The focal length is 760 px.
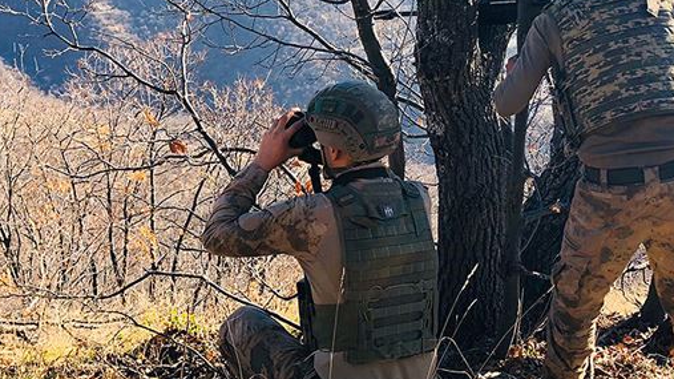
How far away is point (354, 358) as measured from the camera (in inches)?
95.7

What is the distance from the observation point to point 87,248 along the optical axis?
15.7 meters

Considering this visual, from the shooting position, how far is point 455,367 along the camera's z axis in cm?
362

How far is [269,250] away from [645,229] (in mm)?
1323

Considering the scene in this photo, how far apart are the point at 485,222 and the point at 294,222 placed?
156 cm

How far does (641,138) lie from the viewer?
2.62 metres

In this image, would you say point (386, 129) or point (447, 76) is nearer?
point (386, 129)

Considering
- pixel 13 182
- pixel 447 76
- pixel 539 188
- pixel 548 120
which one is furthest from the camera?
pixel 13 182

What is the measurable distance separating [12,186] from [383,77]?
13.0m

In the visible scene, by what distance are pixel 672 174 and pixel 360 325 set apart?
47.1 inches

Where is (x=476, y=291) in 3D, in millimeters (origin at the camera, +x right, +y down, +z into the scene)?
(689, 503, 3749)

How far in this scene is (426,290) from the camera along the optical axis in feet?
8.26

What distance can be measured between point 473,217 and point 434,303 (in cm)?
117

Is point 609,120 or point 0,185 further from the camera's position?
point 0,185

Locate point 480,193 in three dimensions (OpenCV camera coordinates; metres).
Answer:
(0.69, 0.02, 3.65)

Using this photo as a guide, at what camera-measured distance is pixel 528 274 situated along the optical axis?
12.1 ft

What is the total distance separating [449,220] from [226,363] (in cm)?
135

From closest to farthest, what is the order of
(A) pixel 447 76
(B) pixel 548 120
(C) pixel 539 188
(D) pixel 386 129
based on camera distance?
(D) pixel 386 129, (A) pixel 447 76, (C) pixel 539 188, (B) pixel 548 120

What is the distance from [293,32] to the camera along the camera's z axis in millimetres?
33867

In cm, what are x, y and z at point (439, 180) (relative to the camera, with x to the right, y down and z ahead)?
(50, -5, 371)

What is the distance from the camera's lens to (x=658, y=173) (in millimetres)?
2591

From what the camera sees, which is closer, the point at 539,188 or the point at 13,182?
the point at 539,188

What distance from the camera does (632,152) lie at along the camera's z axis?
263cm
